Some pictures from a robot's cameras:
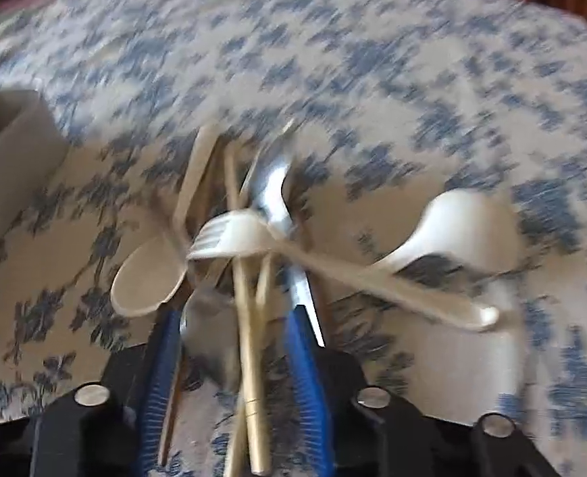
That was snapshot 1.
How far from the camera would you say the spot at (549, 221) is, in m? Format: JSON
{"result_m": 0.215}
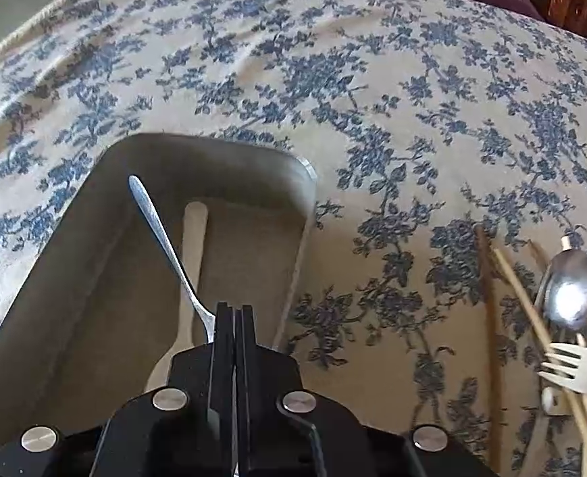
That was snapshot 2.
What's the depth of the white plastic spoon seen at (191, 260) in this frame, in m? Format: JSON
{"result_m": 0.231}
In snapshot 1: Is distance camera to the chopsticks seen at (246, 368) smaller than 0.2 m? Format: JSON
{"result": true}
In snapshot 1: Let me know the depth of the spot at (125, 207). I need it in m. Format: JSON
{"result_m": 0.233}
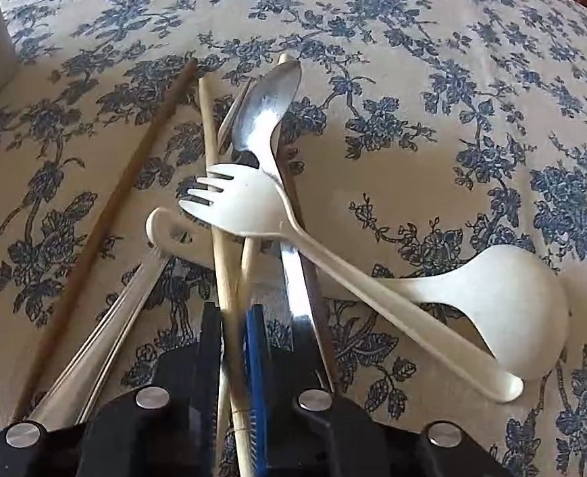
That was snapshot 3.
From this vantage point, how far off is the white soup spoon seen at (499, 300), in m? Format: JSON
{"result_m": 0.132}
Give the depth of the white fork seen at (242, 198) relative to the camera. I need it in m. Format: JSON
{"result_m": 0.137}
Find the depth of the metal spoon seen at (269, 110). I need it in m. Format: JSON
{"result_m": 0.165}
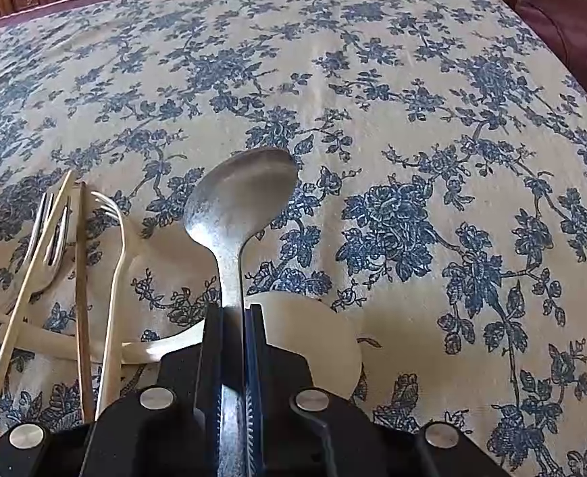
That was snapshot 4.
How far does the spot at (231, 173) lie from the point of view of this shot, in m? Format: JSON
{"result_m": 0.151}
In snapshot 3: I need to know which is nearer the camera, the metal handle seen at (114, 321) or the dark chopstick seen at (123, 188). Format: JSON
{"result": "metal handle"}
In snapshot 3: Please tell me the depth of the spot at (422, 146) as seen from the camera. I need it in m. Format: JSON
{"result_m": 0.198}
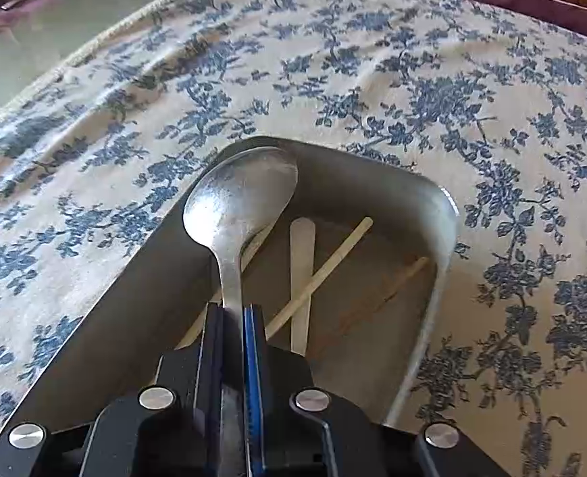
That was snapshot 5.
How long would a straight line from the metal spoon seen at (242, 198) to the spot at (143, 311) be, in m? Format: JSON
{"result_m": 0.078}
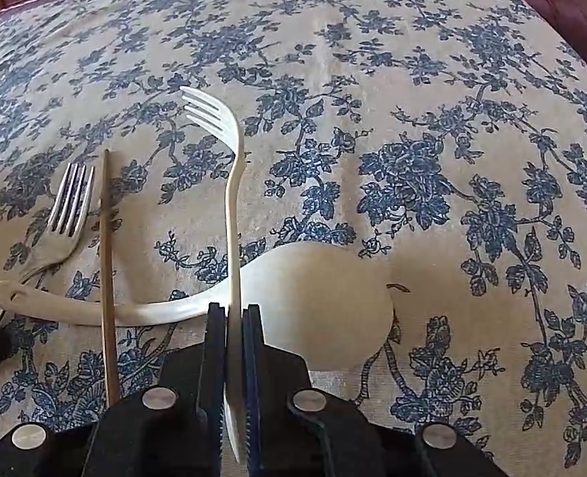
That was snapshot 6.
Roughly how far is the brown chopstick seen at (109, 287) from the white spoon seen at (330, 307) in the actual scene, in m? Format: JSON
{"result_m": 0.098}
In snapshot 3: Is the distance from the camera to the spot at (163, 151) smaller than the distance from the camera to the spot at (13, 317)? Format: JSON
{"result": false}
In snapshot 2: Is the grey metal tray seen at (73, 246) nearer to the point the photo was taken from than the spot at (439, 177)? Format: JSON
{"result": true}
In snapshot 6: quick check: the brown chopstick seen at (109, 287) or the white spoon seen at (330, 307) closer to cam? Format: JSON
{"result": "white spoon"}
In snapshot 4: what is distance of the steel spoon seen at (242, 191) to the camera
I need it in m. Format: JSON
{"result_m": 0.145}
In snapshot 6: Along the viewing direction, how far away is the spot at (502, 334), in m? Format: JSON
{"result_m": 0.149}
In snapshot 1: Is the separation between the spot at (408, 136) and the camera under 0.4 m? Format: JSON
{"result": true}
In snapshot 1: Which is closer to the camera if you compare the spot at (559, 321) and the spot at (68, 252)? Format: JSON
{"result": "spot at (559, 321)"}
